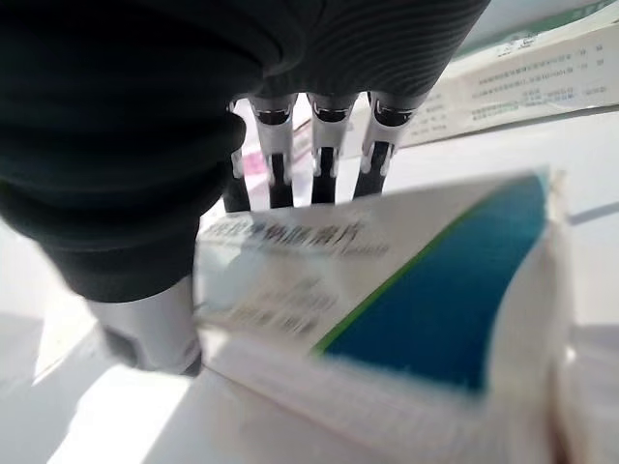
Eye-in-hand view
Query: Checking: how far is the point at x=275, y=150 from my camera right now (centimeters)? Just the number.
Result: 11.8
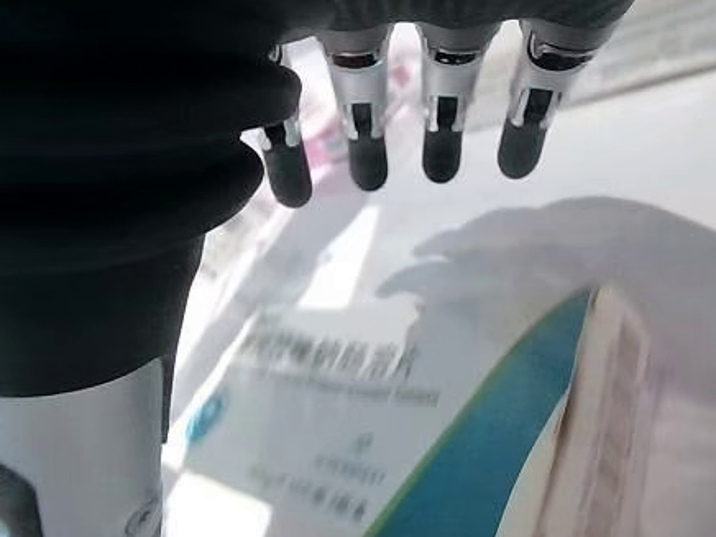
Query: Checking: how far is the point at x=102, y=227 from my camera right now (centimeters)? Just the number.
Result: 5.6
